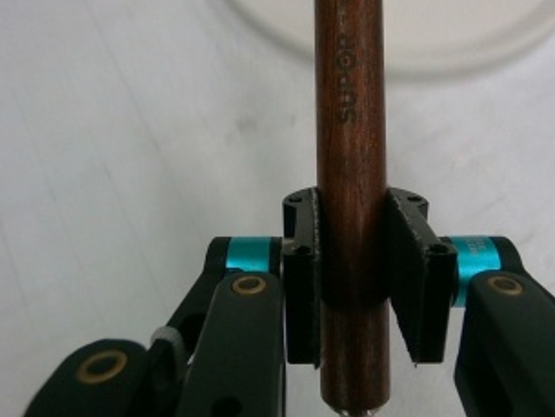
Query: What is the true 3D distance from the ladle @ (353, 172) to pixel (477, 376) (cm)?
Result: 4.9 cm
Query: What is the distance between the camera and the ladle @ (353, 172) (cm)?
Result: 9.2 cm
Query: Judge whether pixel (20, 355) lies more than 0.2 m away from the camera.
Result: No
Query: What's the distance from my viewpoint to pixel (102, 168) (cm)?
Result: 17.6 cm
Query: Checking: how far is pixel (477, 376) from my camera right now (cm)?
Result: 6.6 cm
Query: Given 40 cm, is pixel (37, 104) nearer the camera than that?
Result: Yes
